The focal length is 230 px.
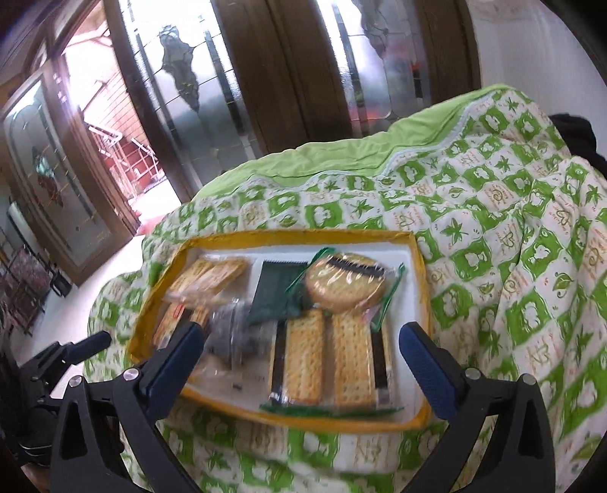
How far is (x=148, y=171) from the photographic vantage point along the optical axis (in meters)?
3.084

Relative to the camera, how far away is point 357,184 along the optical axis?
1.172 feet

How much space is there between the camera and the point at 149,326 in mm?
228

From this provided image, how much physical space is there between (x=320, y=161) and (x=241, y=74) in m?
0.678

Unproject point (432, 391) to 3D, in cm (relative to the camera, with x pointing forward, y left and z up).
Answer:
(7.1, -5.2, -5.5)

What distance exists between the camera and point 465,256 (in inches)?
7.78

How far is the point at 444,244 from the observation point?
0.690 feet

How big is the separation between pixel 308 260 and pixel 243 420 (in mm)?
185

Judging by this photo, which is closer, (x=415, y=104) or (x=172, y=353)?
(x=172, y=353)

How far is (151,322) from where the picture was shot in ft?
0.764

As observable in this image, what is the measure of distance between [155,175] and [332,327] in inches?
158.58

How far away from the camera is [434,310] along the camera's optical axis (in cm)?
19.7

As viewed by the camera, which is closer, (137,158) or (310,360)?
(310,360)

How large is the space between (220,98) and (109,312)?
38.67 inches

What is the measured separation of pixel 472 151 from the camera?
0.827 ft

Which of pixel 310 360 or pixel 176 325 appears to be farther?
pixel 176 325

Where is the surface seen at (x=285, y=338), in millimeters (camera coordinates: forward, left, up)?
(197, 15, -74)

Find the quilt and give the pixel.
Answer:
(512, 228)

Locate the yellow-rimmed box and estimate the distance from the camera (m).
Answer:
(414, 243), 0.214 m
